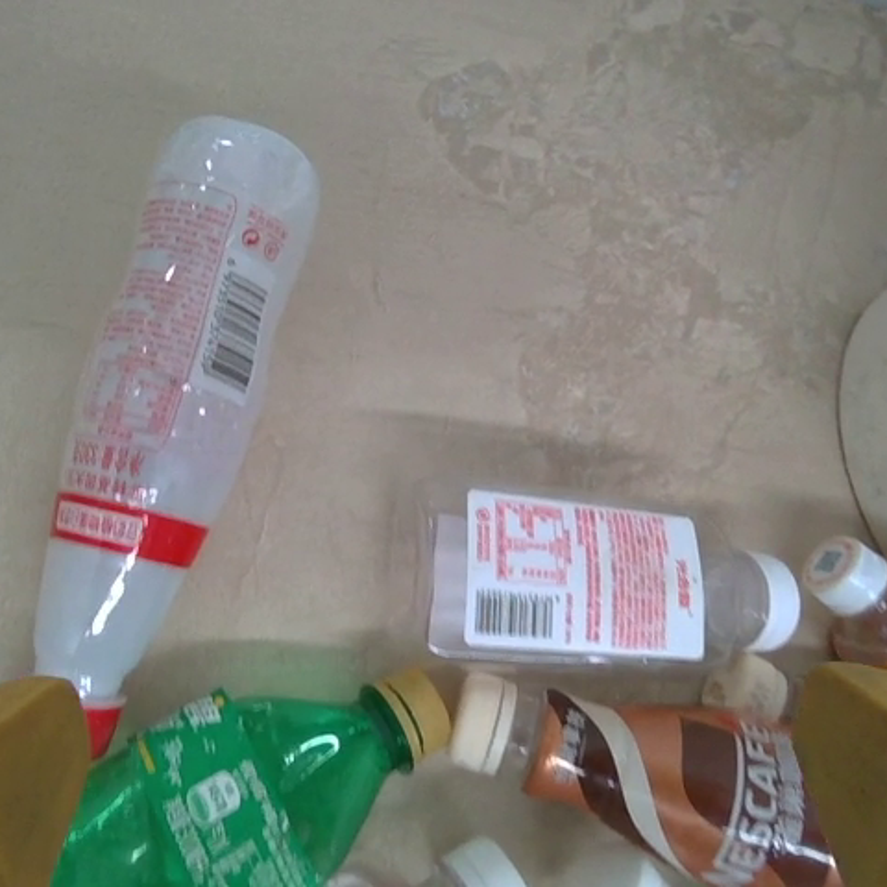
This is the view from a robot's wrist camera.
To close the gap between the brown bottle at pixel 675,777 and the green bottle at pixel 241,786 by moving only the green bottle at pixel 241,786, which way should the arm slide it in the image, left or right?
=> right
Which half, top or bottom, does the brown bottle at pixel 675,777 occupy after the frame is given a three-quarter turn clockwise?
=> top
Which way should the wrist camera pan, right or left, to push the green bottle at pixel 241,786 out of the image soonest?
=> right
